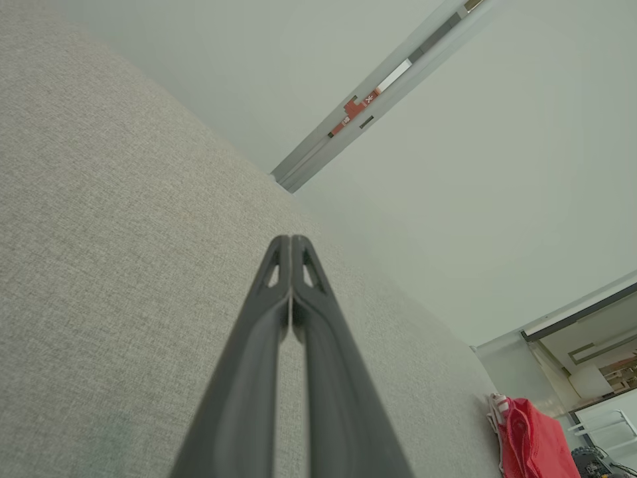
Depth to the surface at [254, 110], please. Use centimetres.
69.7 centimetres

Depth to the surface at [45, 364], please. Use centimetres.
13.8 centimetres

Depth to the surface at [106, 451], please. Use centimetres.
14.2 centimetres

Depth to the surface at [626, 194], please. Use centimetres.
89.6 centimetres

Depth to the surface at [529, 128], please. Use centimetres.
76.5 centimetres

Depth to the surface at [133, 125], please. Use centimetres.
27.9 centimetres

